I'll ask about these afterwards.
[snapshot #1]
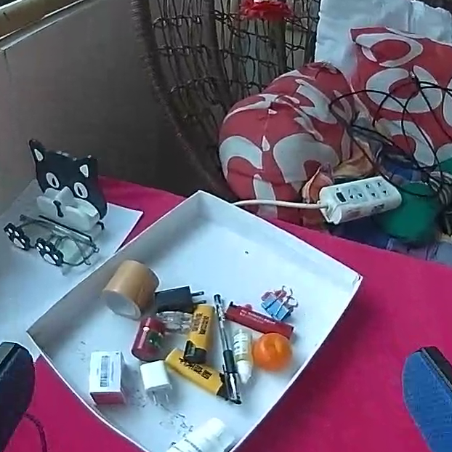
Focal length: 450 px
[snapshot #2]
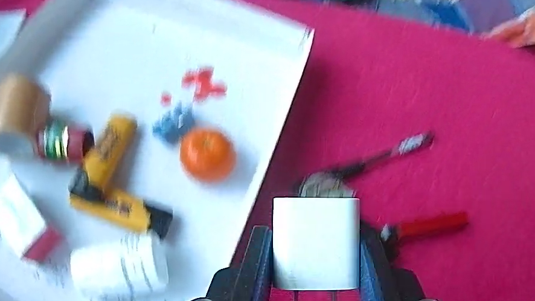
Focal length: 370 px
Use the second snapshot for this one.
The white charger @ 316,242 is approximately 25 mm in width.
